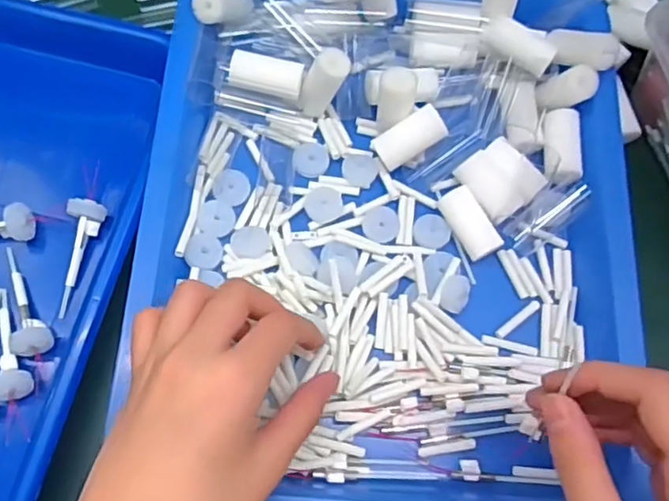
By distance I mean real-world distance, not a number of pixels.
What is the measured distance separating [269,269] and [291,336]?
0.08 metres

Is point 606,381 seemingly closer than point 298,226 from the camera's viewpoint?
Yes

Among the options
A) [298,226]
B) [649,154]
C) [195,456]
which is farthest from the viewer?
[649,154]

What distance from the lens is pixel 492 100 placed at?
1.225 ft

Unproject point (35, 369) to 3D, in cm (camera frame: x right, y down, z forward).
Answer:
(-15.5, 6.2, 31.5)

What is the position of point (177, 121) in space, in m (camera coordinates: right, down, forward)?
(-0.088, -0.072, 0.350)

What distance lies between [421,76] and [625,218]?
142 mm

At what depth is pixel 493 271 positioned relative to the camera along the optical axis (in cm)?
36.0

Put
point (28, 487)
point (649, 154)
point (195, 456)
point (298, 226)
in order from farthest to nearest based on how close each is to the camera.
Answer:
1. point (649, 154)
2. point (298, 226)
3. point (28, 487)
4. point (195, 456)

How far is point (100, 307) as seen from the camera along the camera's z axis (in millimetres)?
312

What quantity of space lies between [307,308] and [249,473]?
0.11 metres

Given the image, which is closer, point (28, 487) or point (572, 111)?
point (28, 487)

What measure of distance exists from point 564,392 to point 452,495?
3.87 inches

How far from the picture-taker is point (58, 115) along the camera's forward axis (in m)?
0.47

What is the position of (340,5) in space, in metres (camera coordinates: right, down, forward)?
(0.003, -0.151, 0.392)

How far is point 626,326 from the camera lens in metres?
0.32

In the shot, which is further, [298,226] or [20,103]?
[20,103]

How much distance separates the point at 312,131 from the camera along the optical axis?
38.0cm

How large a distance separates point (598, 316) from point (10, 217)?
1.054 ft

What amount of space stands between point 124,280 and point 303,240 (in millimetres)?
101

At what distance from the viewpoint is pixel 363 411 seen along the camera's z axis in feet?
1.05

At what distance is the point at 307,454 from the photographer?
0.31m

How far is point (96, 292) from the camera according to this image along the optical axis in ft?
1.03
